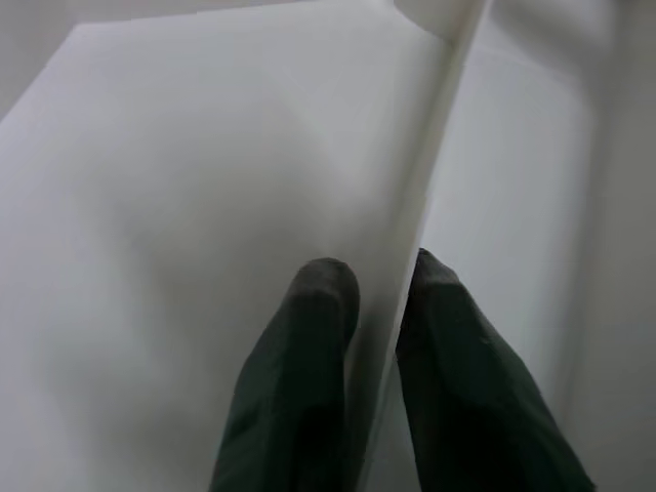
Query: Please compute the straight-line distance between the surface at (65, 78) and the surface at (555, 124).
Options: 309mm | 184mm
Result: 184mm
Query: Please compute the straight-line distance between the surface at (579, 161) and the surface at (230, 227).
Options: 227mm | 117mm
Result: 117mm
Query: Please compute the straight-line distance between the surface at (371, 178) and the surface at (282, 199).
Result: 28mm
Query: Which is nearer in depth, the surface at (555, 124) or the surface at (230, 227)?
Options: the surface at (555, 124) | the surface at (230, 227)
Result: the surface at (230, 227)
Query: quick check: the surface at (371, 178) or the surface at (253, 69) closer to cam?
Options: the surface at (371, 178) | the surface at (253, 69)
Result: the surface at (371, 178)
